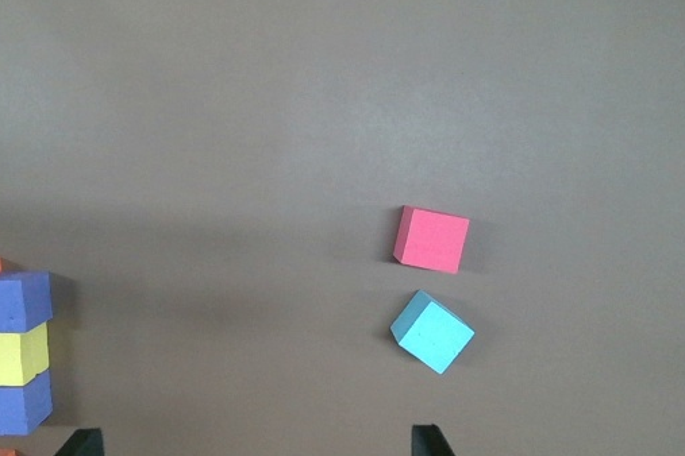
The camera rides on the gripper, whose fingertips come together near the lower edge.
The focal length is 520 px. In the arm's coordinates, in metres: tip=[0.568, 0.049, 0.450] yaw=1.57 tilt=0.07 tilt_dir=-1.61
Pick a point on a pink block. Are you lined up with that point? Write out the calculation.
Pink block: pixel (430, 242)
Spot straight below the gripper: (309, 252)
Offset right in the image ≈ 0.128 m
Offset up in the image ≈ 0.017 m
Image right, in the arm's axes = (cos(yaw), sin(yaw)) = (cos(1.57), sin(1.57)) = (0.001, 1.000)
Image up, in the arm's axes = (-sin(yaw), cos(yaw)) = (-1.000, 0.001)
Move = offset right × image right + offset up × image up = 0.128 × (0.001, 1.000) + 0.017 × (-1.000, 0.001) = (-0.017, 0.128) m
Target = tip + move = (0.568, 0.049) + (-0.017, 0.128) = (0.551, 0.177) m
Length of the move = √((-0.017)² + 0.128²) = 0.129 m
Lined up (within 0.02 m)? 0.129 ≥ 0.02, so no
